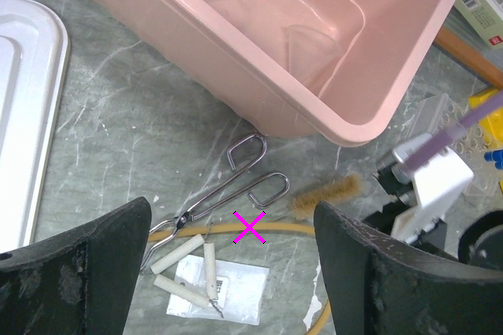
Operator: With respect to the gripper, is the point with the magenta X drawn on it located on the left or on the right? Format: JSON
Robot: {"value": "right"}
